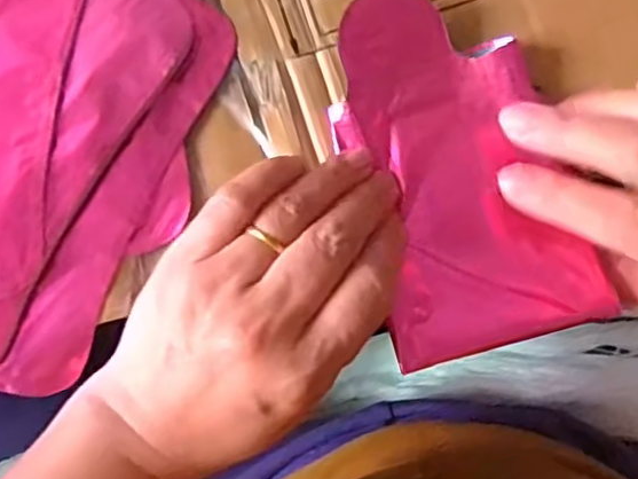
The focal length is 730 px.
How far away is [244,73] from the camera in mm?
297

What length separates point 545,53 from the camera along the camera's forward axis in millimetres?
291

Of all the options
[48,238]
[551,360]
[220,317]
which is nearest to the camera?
[220,317]

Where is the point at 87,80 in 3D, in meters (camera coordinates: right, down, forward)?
(-0.091, -0.062, 0.288)

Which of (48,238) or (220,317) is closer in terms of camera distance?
(220,317)

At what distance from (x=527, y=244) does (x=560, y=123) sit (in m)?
0.05

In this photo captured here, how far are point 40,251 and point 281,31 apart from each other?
128 mm

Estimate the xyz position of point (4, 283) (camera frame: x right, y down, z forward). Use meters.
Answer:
(-0.118, 0.016, 0.278)

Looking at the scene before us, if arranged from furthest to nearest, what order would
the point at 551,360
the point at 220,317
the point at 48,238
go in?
the point at 551,360, the point at 48,238, the point at 220,317

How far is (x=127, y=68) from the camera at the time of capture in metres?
0.29

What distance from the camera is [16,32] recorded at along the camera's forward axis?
288 mm

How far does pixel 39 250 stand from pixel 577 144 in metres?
0.20

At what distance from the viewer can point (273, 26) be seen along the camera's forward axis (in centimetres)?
29.8

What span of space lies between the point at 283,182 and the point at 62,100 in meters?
0.10

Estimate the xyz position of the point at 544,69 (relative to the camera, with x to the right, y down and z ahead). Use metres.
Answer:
(0.092, -0.069, 0.291)

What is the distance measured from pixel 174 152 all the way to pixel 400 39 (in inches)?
3.94

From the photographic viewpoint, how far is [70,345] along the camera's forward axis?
0.29 m

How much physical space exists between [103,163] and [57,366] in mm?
80

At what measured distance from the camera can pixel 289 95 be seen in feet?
0.97

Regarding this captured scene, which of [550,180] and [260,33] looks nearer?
[550,180]

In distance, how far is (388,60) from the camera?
281 millimetres

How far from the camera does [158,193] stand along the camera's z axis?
0.29m

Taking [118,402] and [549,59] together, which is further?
[549,59]
